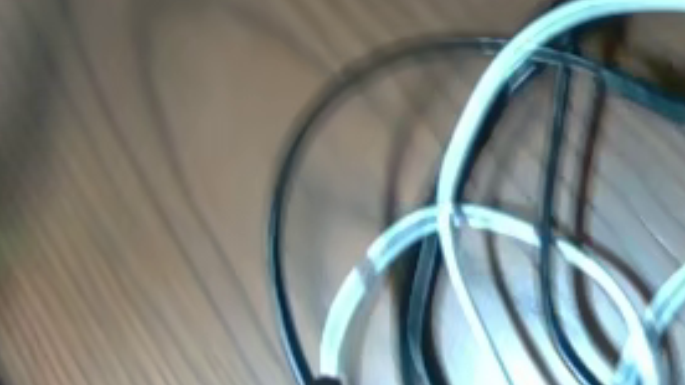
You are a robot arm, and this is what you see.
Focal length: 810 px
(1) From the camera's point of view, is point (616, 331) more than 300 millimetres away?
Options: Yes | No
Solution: No
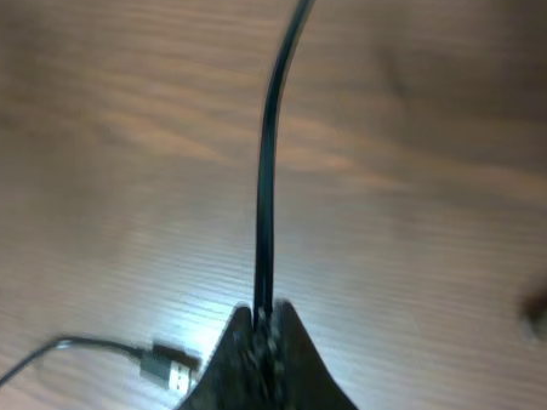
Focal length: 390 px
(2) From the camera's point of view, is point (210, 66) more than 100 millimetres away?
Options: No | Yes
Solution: Yes
